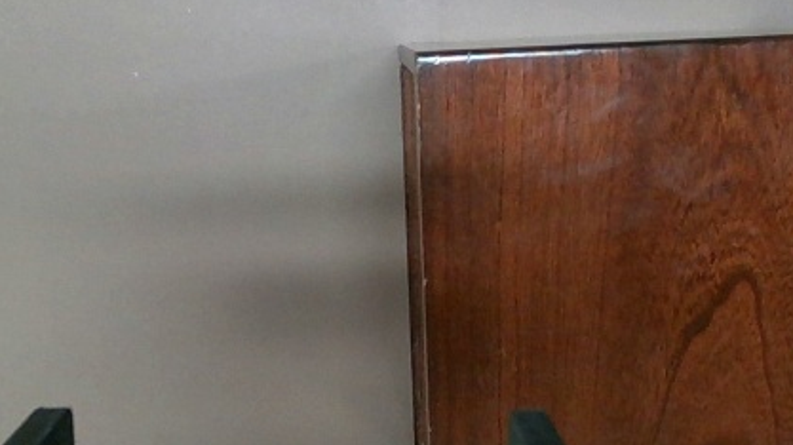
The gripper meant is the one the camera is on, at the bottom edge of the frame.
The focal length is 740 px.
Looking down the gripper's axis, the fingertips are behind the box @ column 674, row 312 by 197 mm.
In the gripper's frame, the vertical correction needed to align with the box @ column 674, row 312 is 36 mm down.
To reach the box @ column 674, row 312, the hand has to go right.
